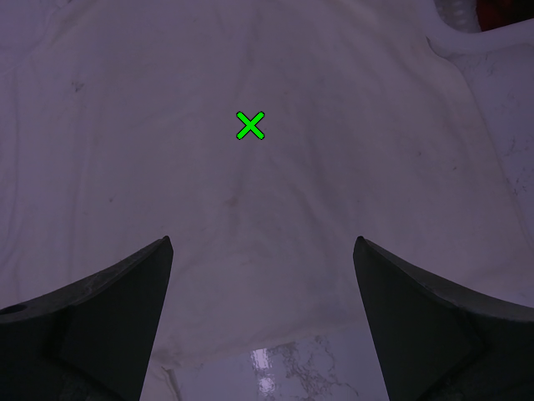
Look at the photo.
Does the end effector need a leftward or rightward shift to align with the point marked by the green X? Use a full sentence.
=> To center on the point marked by the green X, the arm must translate left.
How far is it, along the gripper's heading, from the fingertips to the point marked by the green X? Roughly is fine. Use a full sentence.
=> The approach depth from the fingertips to the point marked by the green X is about 220 mm.
